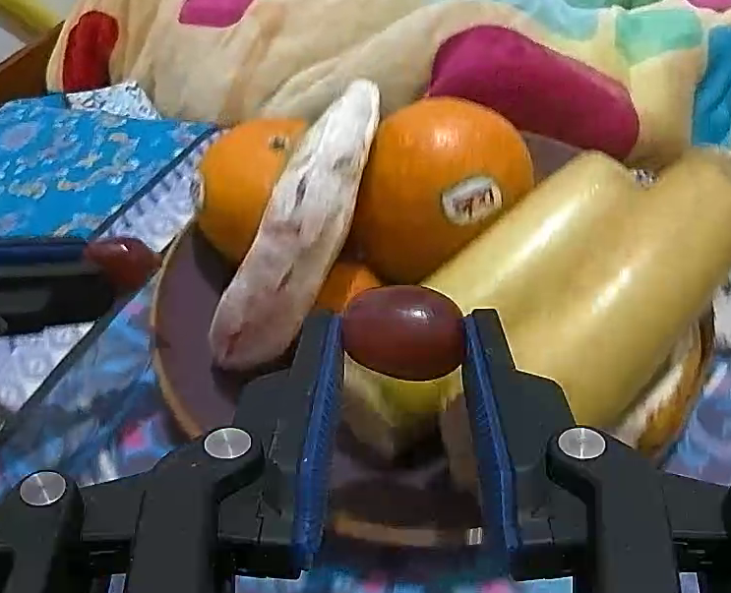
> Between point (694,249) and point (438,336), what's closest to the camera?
point (438,336)
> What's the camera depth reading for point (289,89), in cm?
about 47.2 cm
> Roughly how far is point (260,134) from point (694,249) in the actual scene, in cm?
about 15.0 cm
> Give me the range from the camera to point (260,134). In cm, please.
about 21.2 cm
